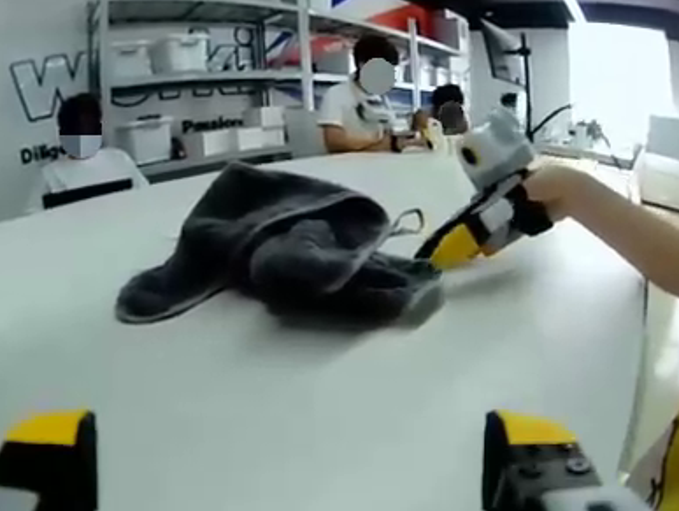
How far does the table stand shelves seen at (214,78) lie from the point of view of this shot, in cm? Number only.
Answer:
210.3
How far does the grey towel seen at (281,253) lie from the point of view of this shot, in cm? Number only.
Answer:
31.5
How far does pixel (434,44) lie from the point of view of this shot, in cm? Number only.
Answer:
415.8
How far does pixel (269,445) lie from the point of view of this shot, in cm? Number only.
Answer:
18.5
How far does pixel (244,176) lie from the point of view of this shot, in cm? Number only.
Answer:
39.3
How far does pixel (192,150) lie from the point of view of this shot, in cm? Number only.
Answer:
232.9
